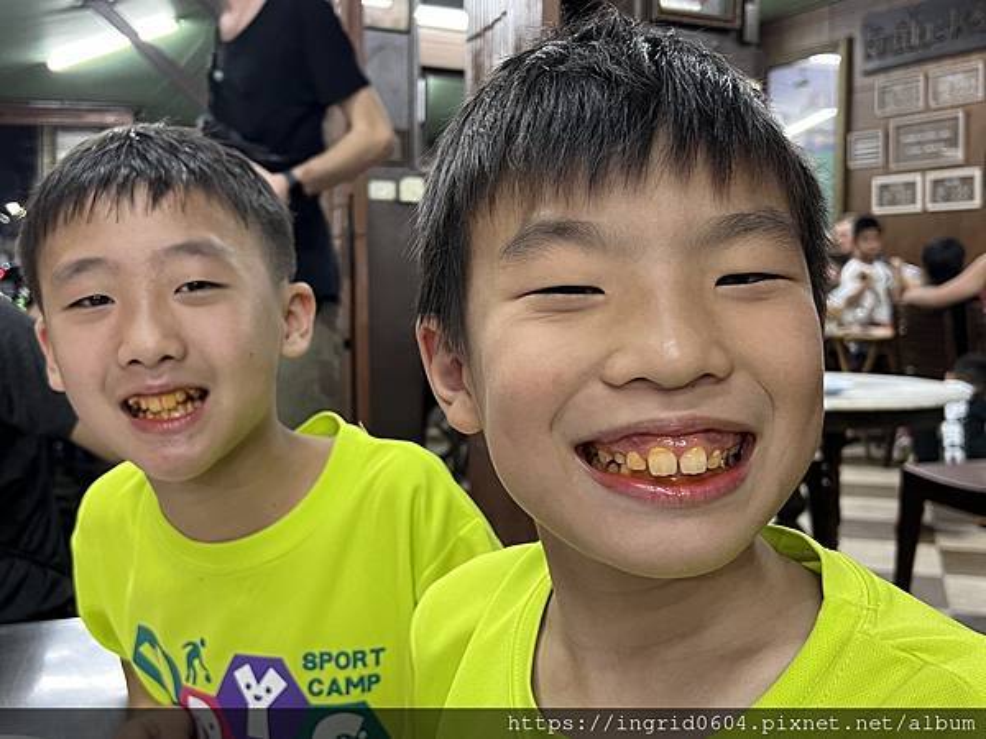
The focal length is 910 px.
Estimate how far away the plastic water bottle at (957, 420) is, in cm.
330.0
